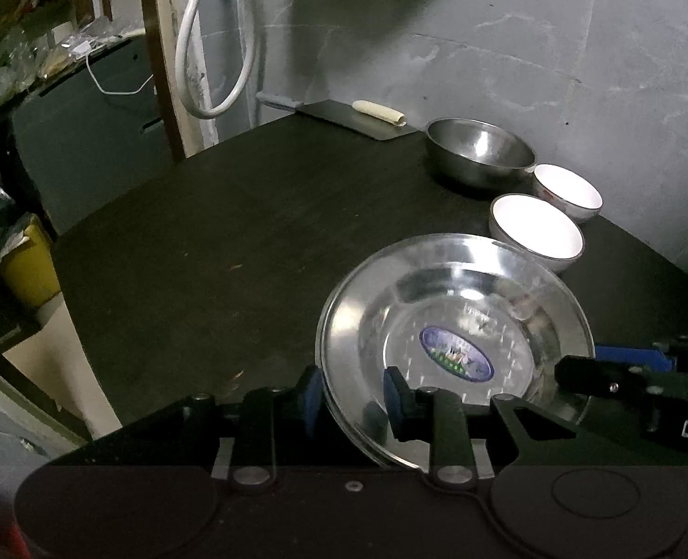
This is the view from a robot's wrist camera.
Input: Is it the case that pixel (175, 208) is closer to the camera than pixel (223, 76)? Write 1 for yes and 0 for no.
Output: 1
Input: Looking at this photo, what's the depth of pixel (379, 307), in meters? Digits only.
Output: 0.205
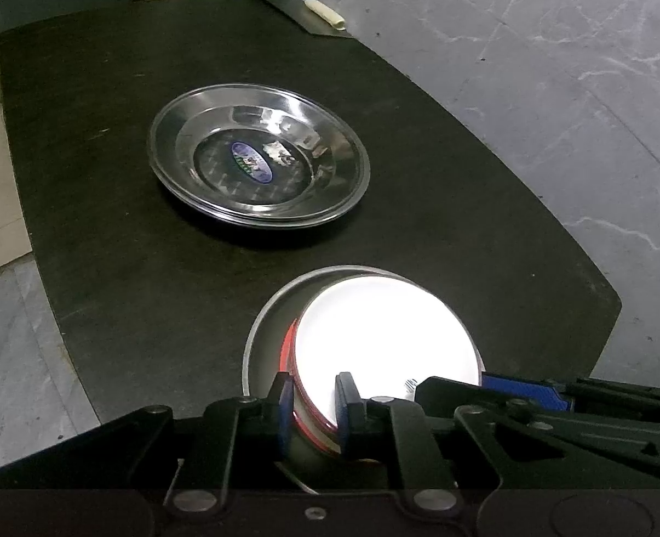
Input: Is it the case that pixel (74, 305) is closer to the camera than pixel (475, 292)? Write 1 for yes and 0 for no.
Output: 1
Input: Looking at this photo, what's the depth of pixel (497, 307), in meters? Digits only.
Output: 0.316
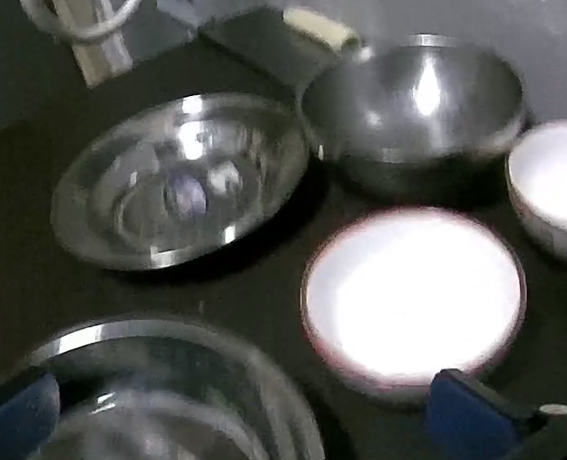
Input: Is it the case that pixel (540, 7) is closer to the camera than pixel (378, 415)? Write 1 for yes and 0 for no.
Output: 0
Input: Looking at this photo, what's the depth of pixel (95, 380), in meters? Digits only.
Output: 0.238
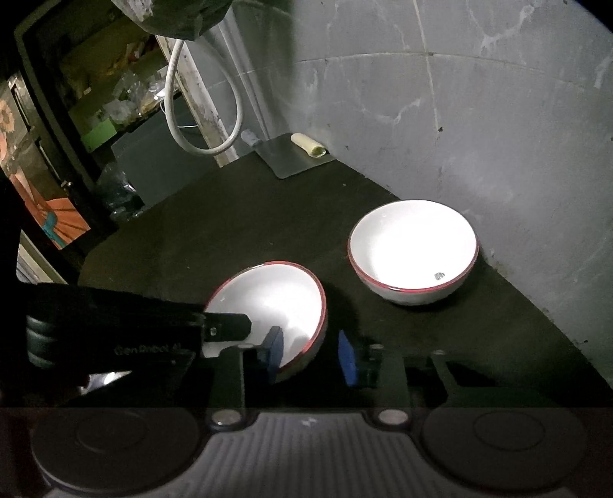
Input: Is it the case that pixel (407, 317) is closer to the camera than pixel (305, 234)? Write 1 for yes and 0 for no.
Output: 1
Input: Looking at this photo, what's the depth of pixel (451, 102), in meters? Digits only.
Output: 0.142
